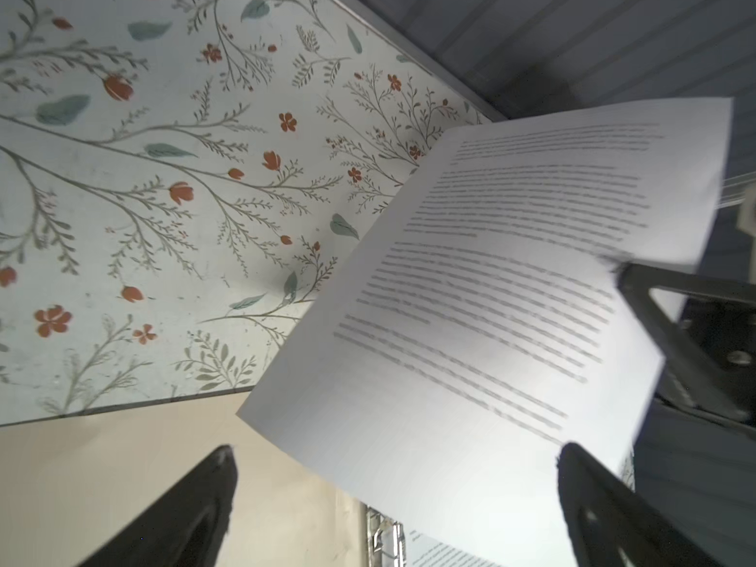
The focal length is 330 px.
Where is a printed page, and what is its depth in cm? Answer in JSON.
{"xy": [471, 351], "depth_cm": 16.9}
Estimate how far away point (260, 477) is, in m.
0.25
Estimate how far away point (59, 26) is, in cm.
21.1
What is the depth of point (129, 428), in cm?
20.7
